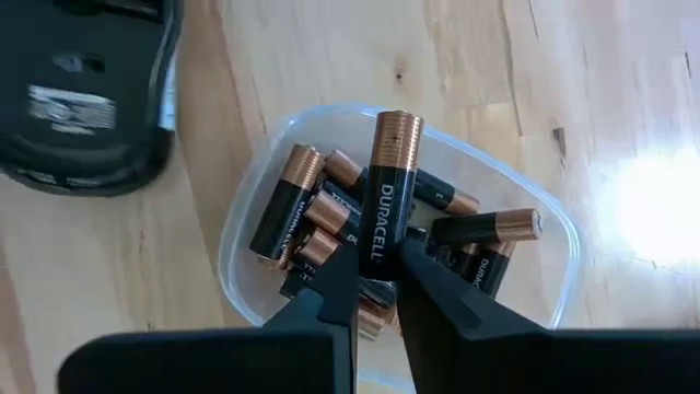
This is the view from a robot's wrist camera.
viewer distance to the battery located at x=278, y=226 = 0.14 m
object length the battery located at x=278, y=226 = 0.05 m
